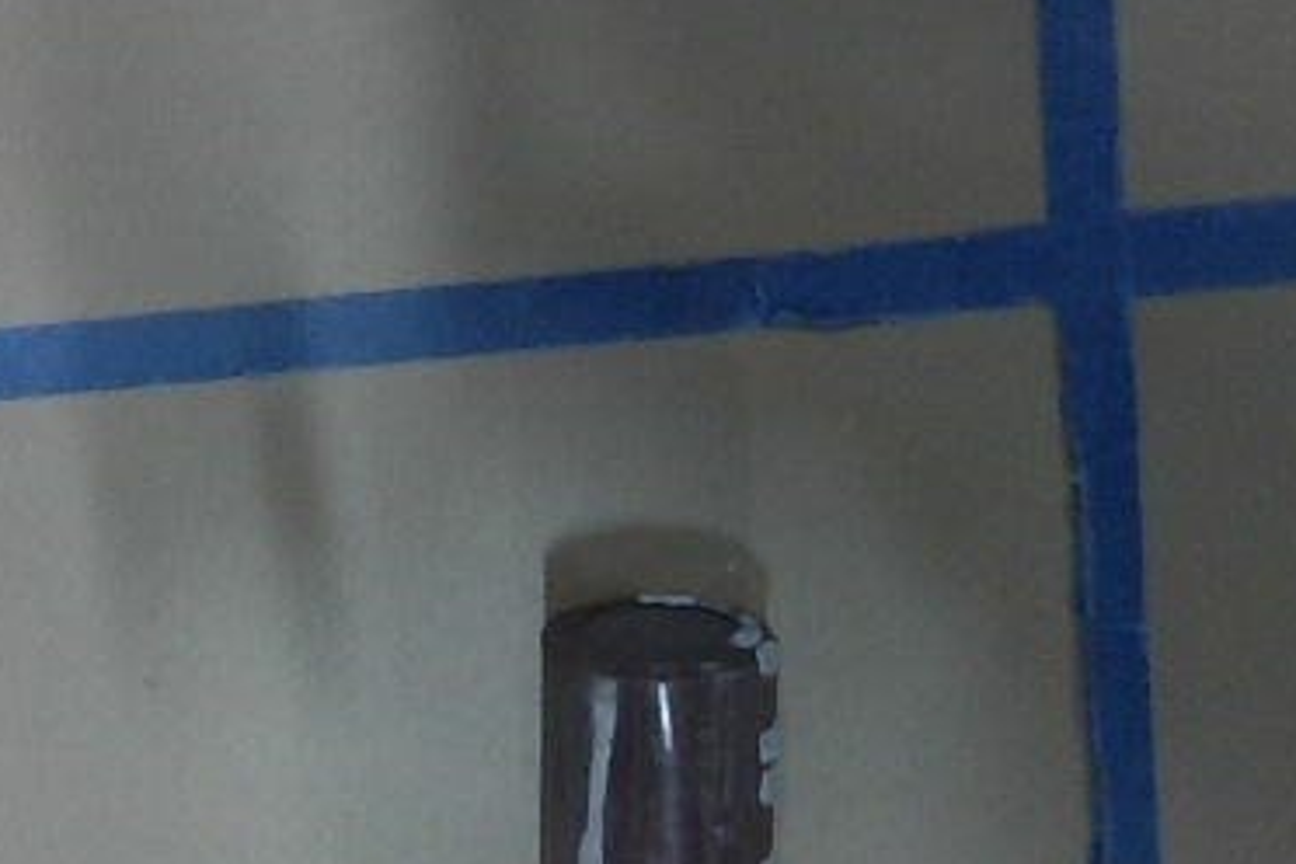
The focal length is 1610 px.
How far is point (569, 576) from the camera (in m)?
0.219
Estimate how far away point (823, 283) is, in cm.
21.1
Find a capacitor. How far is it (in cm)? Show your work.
Pixel: (660, 688)
Endpoints: (540, 828), (770, 833)
Size in the image = √((770 - 540)² + (833 - 828)²) = 230 px
Physical size ≈ 2.9 cm
Distance from the camera = focal length · physical size / size in the image = 1610 · 2.9 / 230 = 20.3 cm
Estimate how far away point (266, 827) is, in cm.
22.8
